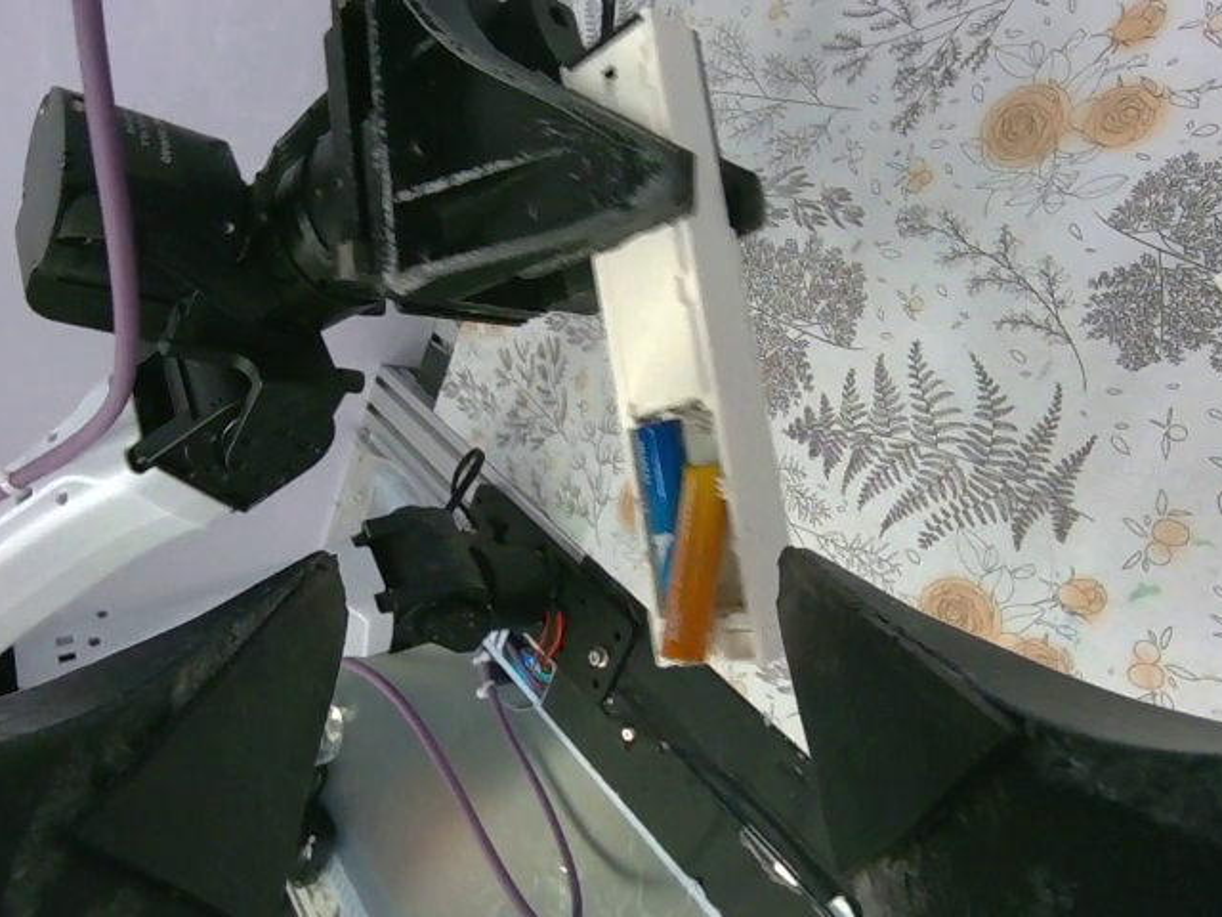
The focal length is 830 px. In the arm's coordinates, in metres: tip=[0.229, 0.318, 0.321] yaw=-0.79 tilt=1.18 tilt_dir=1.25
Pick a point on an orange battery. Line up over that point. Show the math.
Orange battery: pixel (701, 520)
Spot straight below the gripper: (706, 565)
Gap right in the image ≈ -0.001 m
Gap up in the image ≈ 0.009 m
Image right, in the arm's axes = (cos(yaw), sin(yaw)) = (cos(-0.79), sin(-0.79)) = (0.704, -0.710)
Image up, in the arm's axes = (-sin(yaw), cos(yaw)) = (0.710, 0.704)
Move = gap right × image right + gap up × image up = -0.001 × (0.704, -0.710) + 0.009 × (0.710, 0.704) = (0.006, 0.007) m
Goal = tip + move = (0.229, 0.318) + (0.006, 0.007) = (0.235, 0.325) m
Length of the move = √(0.006² + 0.007²) = 0.009 m
Lined up before the move (within 0.02 m)? 0.009 < 0.02, so yes
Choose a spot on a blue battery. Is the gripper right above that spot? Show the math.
Blue battery: pixel (661, 449)
Spot straight below the gripper: (706, 565)
Gap right in the image ≈ -0.011 m
Gap up in the image ≈ 0.025 m
Image right, in the arm's axes = (cos(yaw), sin(yaw)) = (cos(-0.79), sin(-0.79)) = (0.704, -0.710)
Image up, in the arm's axes = (-sin(yaw), cos(yaw)) = (0.710, 0.704)
Move = gap right × image right + gap up × image up = -0.011 × (0.704, -0.710) + 0.025 × (0.710, 0.704) = (0.010, 0.025) m
Goal = tip + move = (0.229, 0.318) + (0.010, 0.025) = (0.239, 0.343) m
Length of the move = √(0.010² + 0.025²) = 0.027 m
Lined up (within 0.02 m)? 0.027 ≥ 0.02, so no
